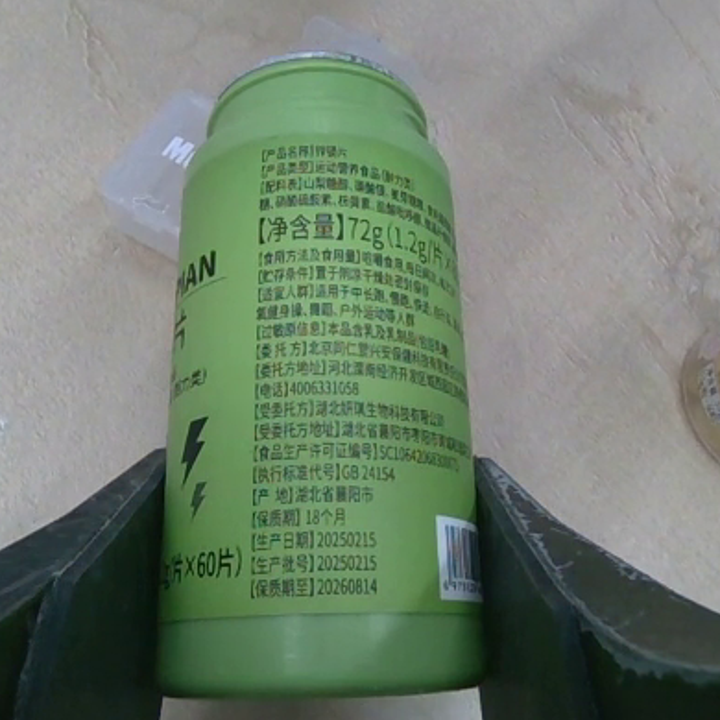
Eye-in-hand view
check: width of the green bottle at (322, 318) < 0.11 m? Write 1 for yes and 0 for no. 1
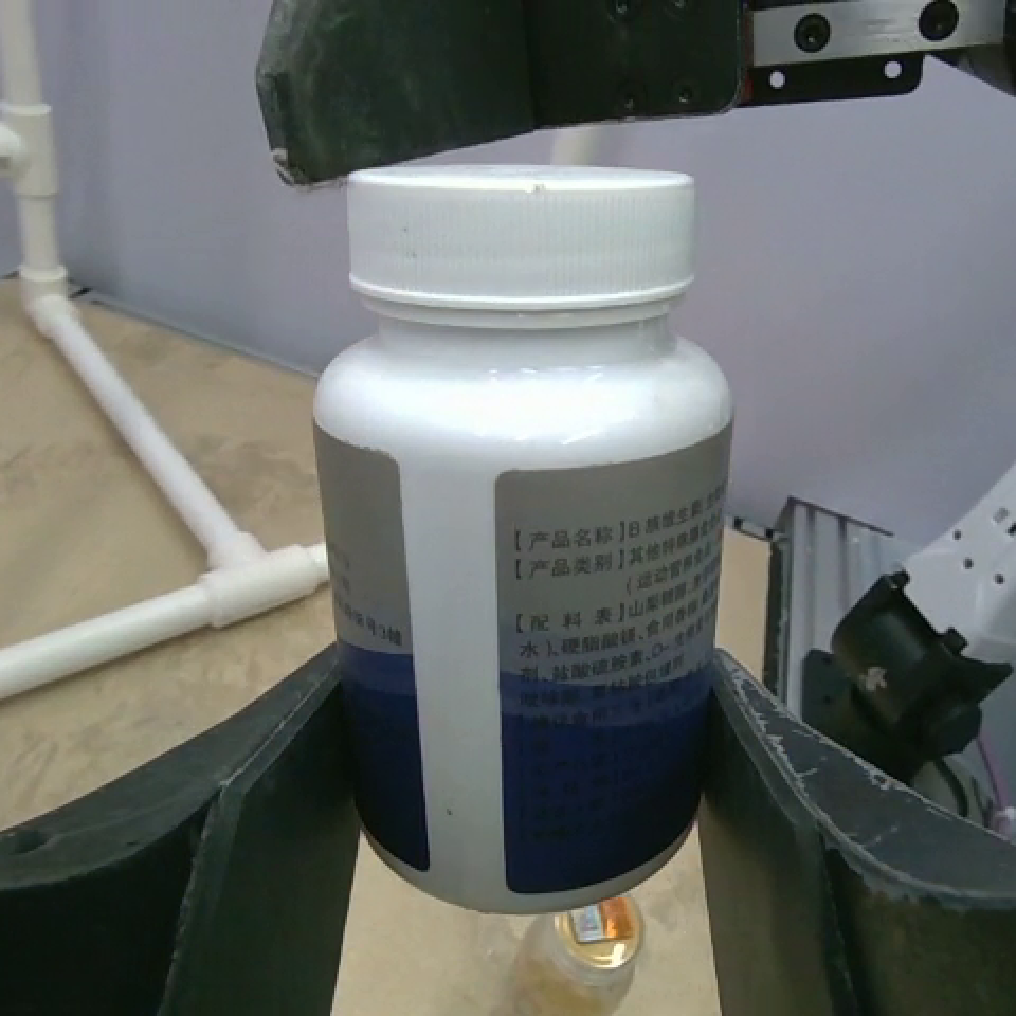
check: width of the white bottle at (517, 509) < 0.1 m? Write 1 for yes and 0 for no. 1
